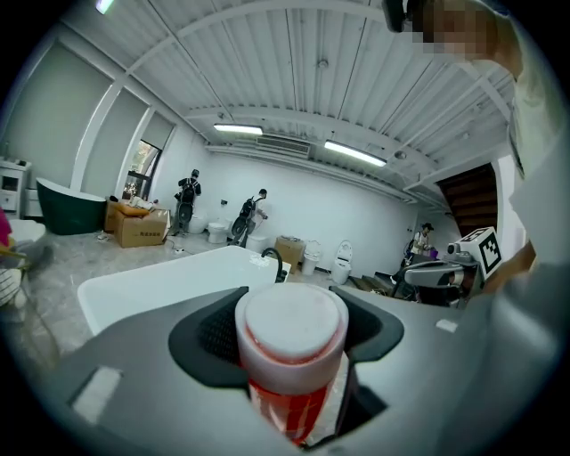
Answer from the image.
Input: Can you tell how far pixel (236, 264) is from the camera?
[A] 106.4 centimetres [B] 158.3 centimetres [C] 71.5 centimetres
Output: A
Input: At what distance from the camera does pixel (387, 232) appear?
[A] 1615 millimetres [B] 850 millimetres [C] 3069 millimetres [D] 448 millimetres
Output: C
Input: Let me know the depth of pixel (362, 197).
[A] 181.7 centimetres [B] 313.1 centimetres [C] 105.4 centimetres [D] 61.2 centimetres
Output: B
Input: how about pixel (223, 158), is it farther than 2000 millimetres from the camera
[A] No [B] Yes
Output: B
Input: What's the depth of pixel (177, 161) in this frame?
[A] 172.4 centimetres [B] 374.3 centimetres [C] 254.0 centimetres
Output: C
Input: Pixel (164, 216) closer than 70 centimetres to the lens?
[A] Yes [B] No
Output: B
